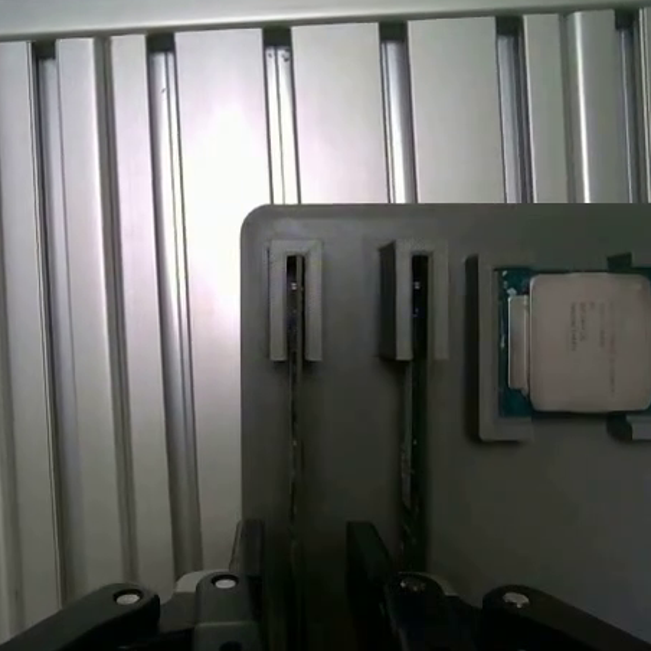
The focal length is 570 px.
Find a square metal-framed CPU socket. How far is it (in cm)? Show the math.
Position in the image: (585, 333)
Edge pixels: (584, 271), (584, 414)
Size in pixels = 414 - 271 = 143 px
Real size ~ 4.3 cm
Depth = focal length * real size / size in pixels = 570 * 4.3 / 143 = 17.1 cm
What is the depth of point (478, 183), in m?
0.192
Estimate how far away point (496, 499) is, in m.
0.183
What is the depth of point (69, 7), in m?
0.195
